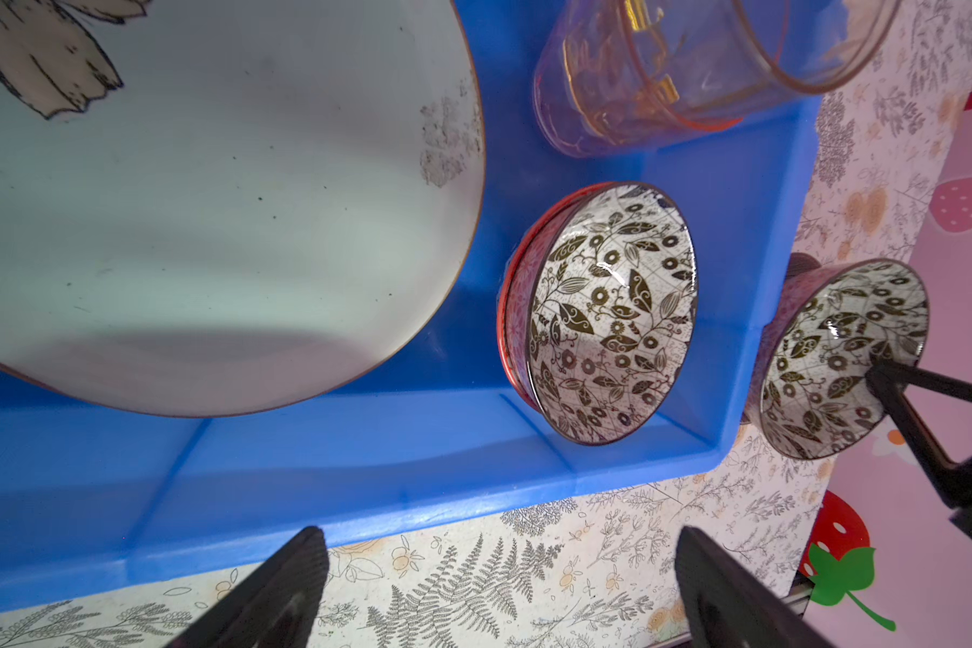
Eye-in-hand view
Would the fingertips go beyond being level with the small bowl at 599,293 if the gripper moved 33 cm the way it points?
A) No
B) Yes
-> B
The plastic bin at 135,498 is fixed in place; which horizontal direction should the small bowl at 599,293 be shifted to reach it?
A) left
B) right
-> A
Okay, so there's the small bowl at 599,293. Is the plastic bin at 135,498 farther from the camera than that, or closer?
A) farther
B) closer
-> B
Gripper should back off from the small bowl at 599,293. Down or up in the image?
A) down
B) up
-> A
